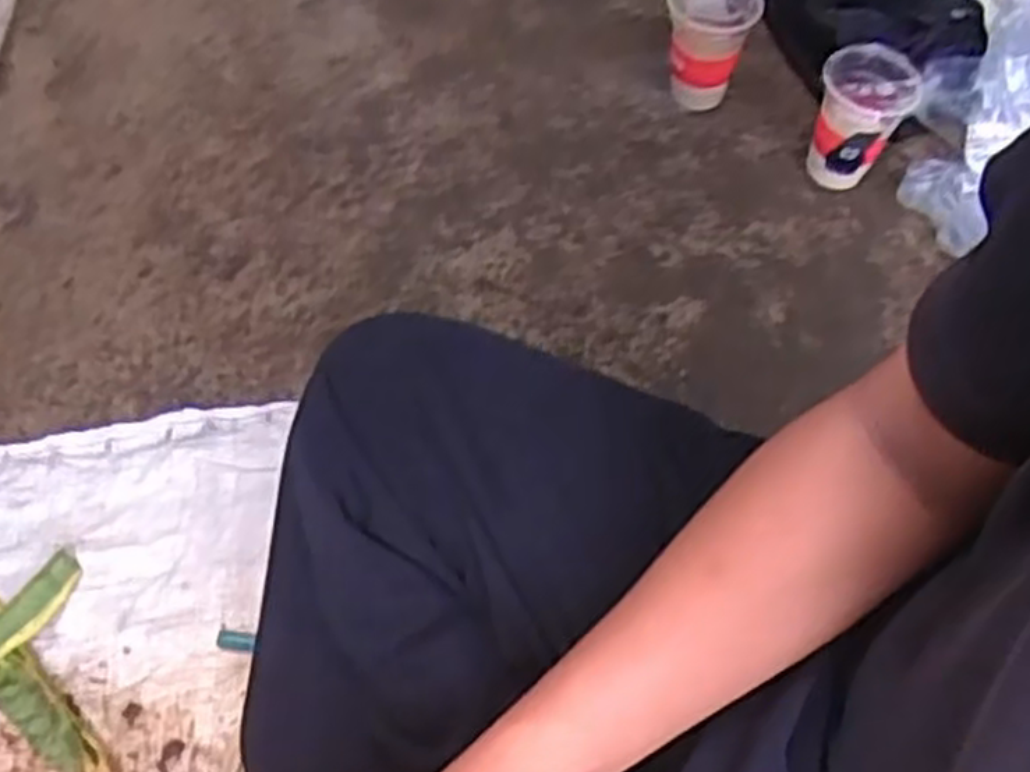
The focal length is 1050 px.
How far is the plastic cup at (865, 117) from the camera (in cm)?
101.7
